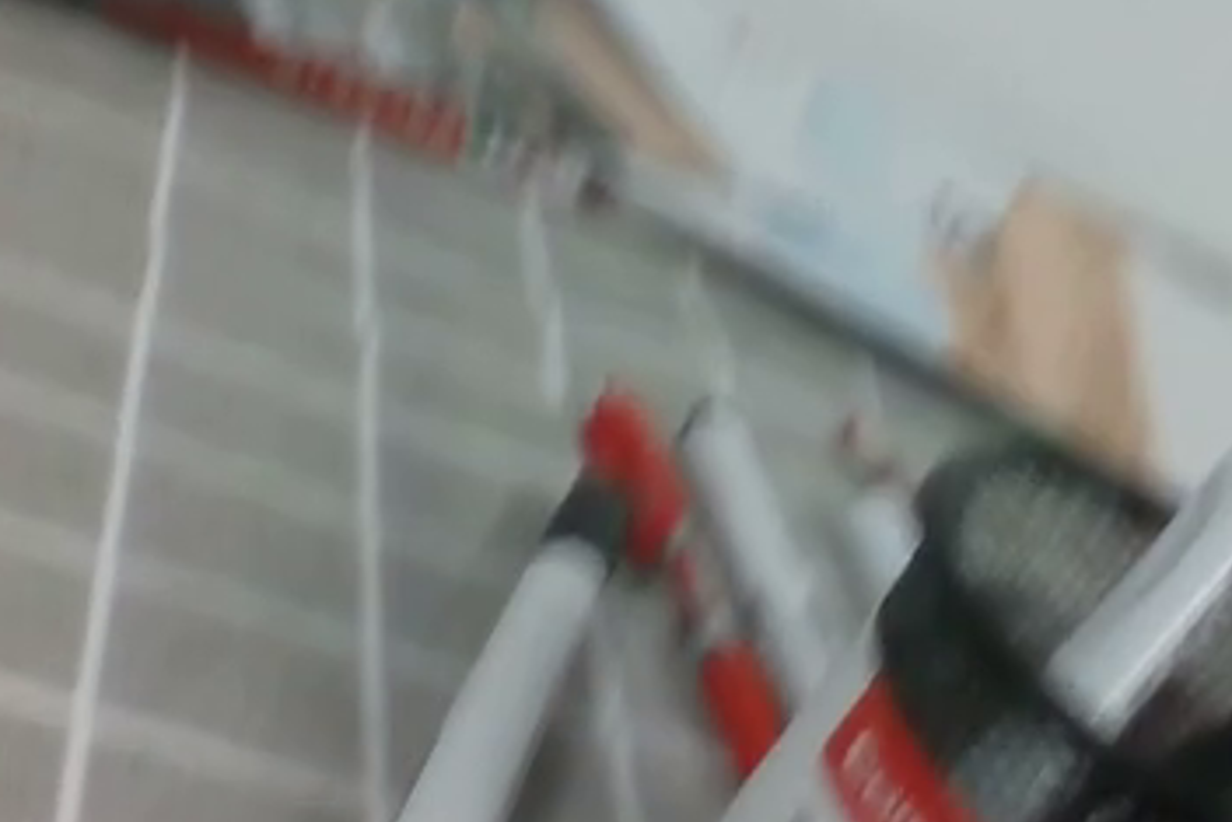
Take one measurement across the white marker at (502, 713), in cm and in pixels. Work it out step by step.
Physical span ≈ 1.4 cm
Edges: (460, 693), (539, 731)
Span in the image = √((539 − 460)² + (731 − 693)²) = 88 px
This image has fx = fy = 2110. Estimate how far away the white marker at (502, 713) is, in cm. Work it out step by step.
Depth = focal length × physical span / span in the image = 2110 × 1.4 / 88 = 33.6 cm
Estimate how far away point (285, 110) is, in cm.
53.4
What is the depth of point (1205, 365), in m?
0.691
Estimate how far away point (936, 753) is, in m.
0.275
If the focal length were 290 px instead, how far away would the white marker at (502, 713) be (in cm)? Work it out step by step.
Depth = focal length × physical span / span in the image = 290 × 1.4 / 88 = 4.6 cm
